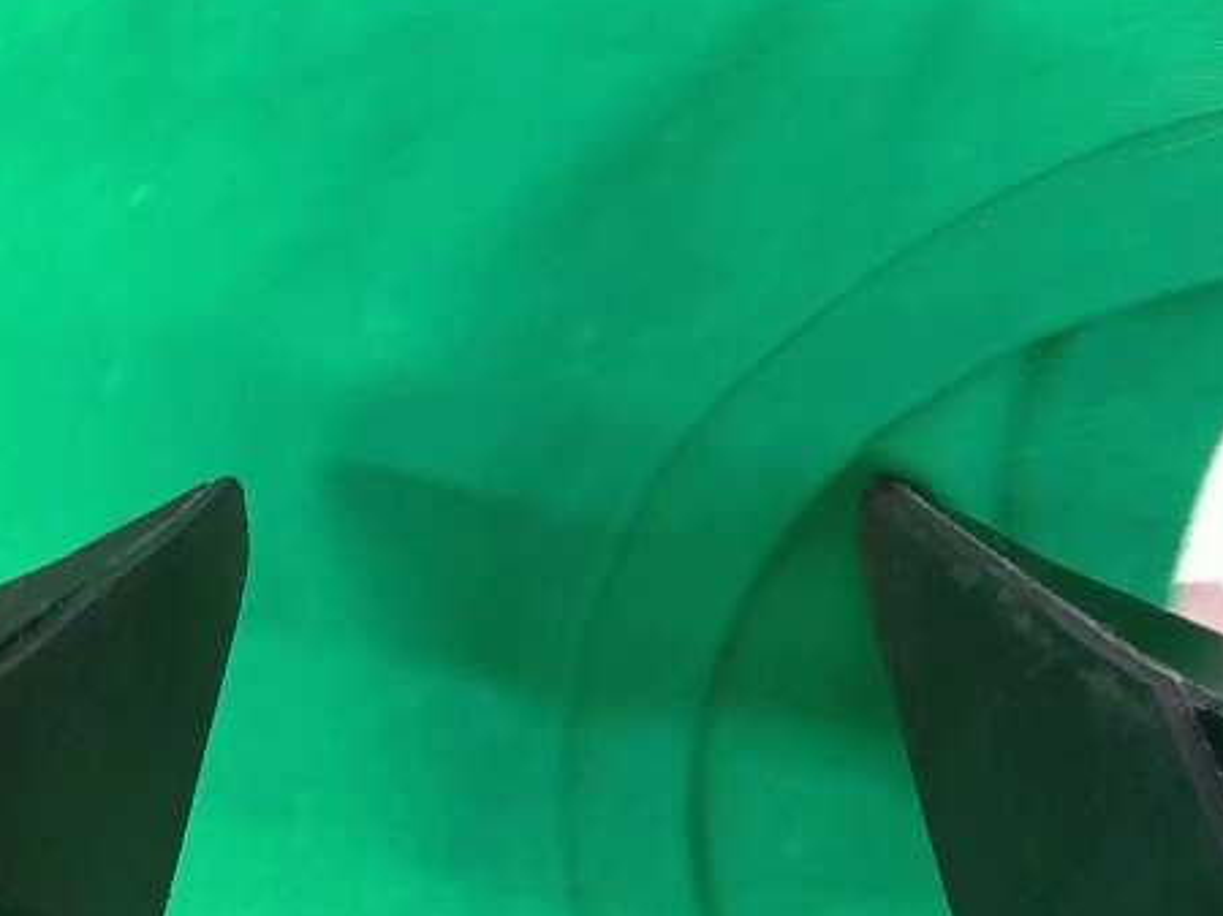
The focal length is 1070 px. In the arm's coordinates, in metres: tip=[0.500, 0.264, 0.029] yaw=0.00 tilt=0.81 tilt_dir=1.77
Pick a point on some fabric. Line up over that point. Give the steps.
Fabric: at (550, 142)
Going straight down, the gripper lands at: (564, 492)
Error right in the image ≈ -0.001 m
Error up in the image ≈ 0.050 m
Image right, in the arm's axes = (cos(yaw), sin(yaw)) = (cos(0.00), sin(0.00)) = (1.000, 0.000)
Image up, in the arm's axes = (-sin(yaw), cos(yaw)) = (0.000, 1.000)
Move = error right × image right + error up × image up = -0.001 × (1.000, 0.000) + 0.050 × (0.000, 1.000) = (-0.001, 0.050) m
Goal = tip + move = (0.500, 0.264) + (-0.001, 0.050) = (0.499, 0.314) m
Distance to move = √((-0.001)² + 0.050²) = 0.050 m
Lined up before the move (within 0.02 m)? 0.050 ≥ 0.02, so no
